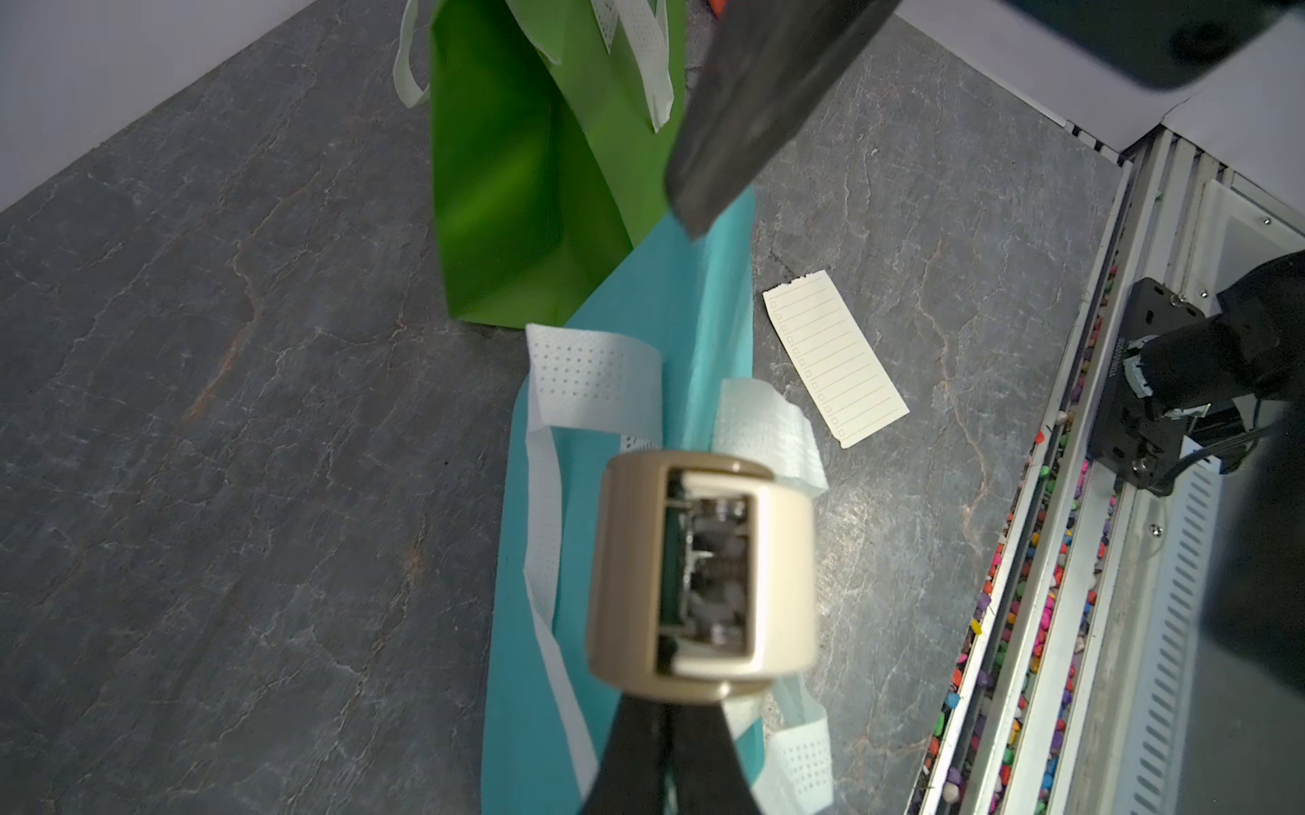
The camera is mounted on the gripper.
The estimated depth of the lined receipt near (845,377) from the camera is 37.1 centimetres.
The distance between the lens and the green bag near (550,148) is 23.1 centimetres.
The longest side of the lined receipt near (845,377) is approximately 13.2 centimetres.
